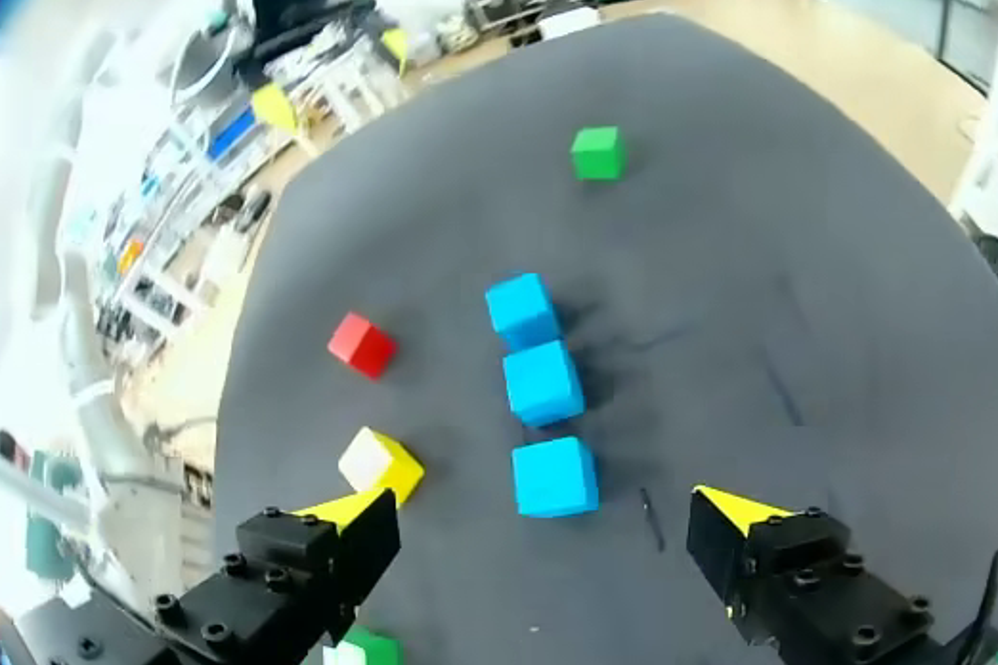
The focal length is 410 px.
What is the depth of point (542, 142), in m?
0.333
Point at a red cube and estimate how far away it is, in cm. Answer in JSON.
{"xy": [360, 344], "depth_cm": 24.1}
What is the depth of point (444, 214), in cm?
32.1
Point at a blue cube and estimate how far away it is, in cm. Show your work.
Pixel: (555, 471)
Endpoints: (549, 442), (560, 516)
Apparent span = sqrt((560 - 549)^2 + (516 - 442)^2) = 75 px
Physical span ≈ 3.2 cm
Distance from the camera = focal length * physical span / apparent span = 410 * 3.2 / 75 = 17.5 cm
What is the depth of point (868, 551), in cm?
12.8
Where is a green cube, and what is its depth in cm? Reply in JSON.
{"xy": [597, 150], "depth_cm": 26.2}
